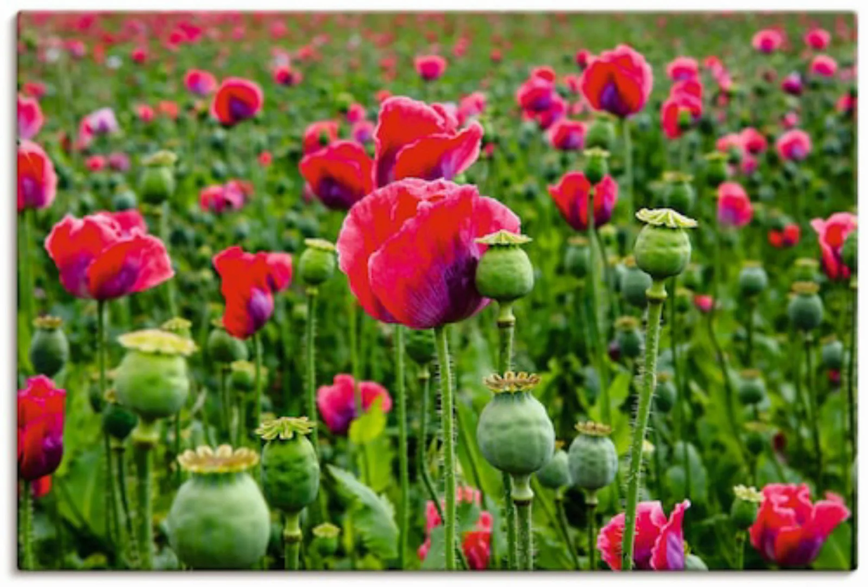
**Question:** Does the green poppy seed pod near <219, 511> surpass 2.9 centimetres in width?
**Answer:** Yes

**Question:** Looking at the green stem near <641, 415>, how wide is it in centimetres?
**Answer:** 0.6 centimetres

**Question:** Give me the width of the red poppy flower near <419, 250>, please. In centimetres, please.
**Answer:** 8.9 centimetres

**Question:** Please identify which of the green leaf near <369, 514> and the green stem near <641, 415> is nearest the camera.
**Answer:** The green stem

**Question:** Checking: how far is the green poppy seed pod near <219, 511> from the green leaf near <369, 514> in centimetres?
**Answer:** 51.1 centimetres

